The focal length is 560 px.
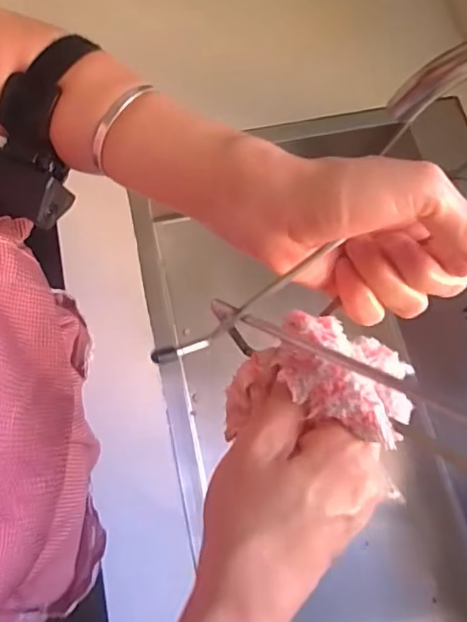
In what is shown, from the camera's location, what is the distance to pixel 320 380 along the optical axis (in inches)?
11.24

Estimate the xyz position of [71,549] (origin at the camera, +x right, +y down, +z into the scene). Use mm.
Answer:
(-134, 181, 472)

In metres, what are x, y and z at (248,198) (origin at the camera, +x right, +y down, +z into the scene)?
(0.006, -0.059, 0.275)

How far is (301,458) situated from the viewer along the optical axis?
282 mm

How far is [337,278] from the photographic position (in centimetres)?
31.5

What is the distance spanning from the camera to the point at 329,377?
283 mm

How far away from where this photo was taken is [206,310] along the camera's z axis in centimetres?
85.8

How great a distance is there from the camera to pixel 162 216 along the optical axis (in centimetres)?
85.1

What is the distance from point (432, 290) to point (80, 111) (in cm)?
21.5

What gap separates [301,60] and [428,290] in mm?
626

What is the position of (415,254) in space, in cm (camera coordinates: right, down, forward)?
(8.9, -3.3, 29.8)

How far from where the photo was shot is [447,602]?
0.837 meters

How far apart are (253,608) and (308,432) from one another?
7.6 centimetres

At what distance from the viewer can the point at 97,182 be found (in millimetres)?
622

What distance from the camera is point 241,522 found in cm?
27.5
